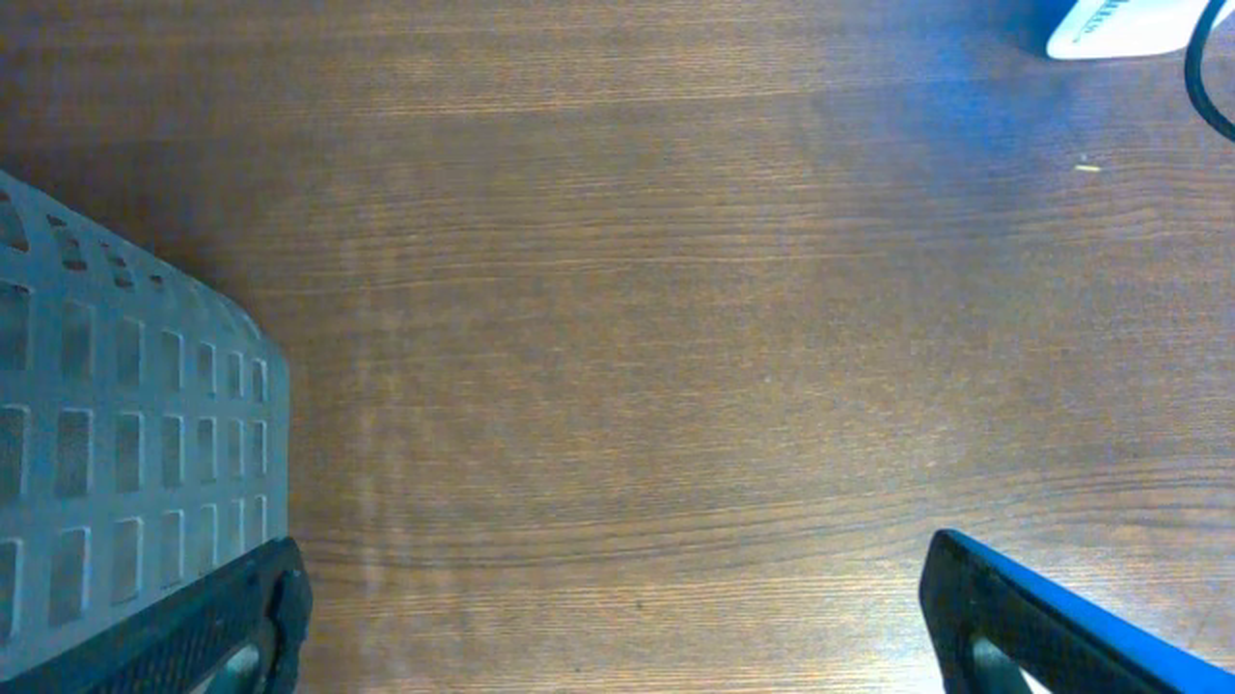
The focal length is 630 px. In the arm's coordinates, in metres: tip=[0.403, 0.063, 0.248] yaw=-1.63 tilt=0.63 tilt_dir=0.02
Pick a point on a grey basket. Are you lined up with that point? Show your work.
Grey basket: at (143, 369)
Where the gripper would land if lowered vertically: (641, 490)
Gap right in the picture ≈ -0.176 m
Gap up in the picture ≈ 0.046 m
Picture right, in the arm's axes = (cos(yaw), sin(yaw)) = (cos(-1.63), sin(-1.63)) = (-0.059, -0.998)
Picture up, in the arm's axes = (-sin(yaw), cos(yaw)) = (0.998, -0.059)
Move = gap right × picture right + gap up × picture up = -0.176 × (-0.059, -0.998) + 0.046 × (0.998, -0.059) = (0.056, 0.173) m
New position = tip + move = (0.403, 0.063) + (0.056, 0.173) = (0.459, 0.236) m
Distance to move = √(0.056² + 0.173²) = 0.182 m
Lined up (within 0.02 m)? 0.182 ≥ 0.02, so no
